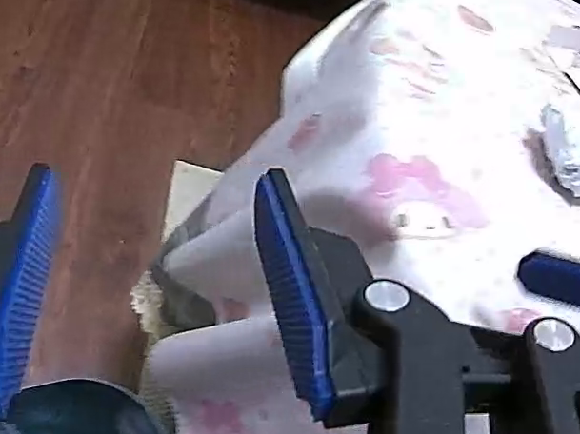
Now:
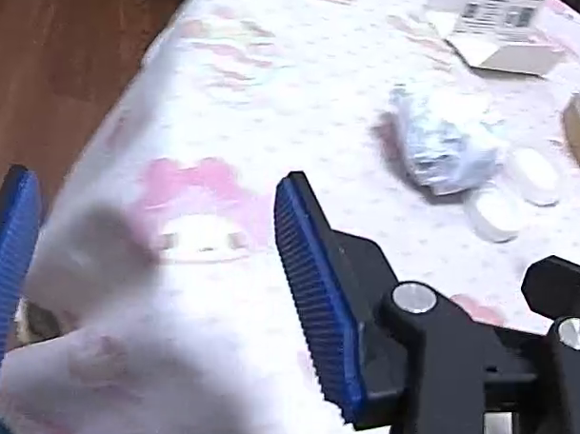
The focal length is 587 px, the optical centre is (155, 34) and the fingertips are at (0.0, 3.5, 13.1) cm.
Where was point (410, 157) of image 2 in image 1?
[560, 164]
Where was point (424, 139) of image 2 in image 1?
[570, 150]
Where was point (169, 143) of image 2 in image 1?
[387, 141]
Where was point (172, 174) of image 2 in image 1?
[395, 167]
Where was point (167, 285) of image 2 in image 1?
[403, 255]
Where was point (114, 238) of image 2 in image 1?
[333, 221]
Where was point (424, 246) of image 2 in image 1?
[564, 238]
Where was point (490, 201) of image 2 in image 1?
out of view
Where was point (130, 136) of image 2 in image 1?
[343, 135]
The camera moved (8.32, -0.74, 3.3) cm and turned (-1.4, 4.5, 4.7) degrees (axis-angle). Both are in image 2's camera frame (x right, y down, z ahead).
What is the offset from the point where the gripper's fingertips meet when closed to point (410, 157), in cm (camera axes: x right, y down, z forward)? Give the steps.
Same point in image 1: (560, 164)
Lens distortion: too large to triangulate
Depth ≈ 22.5 cm
Right of the camera ≈ 10.7 cm
Down from the camera ≈ 5.1 cm
From the fingertips = (right, down, depth) - fingertips = (10.7, 5.1, 22.5) - (0.0, 3.5, 13.1) = (10.7, 1.6, 9.4) cm
Would the fingertips close on that exact spot? no
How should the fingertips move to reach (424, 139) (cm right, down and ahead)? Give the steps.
Same point in image 1: (570, 150)
Lens distortion: too large to triangulate
Depth ≈ 22.2 cm
Right of the camera ≈ 11.2 cm
Down from the camera ≈ 4.3 cm
From the fingertips = (right, down, depth) - fingertips = (11.2, 4.3, 22.2) - (0.0, 3.5, 13.1) = (11.2, 0.8, 9.1) cm
Would the fingertips close on that exact spot? no
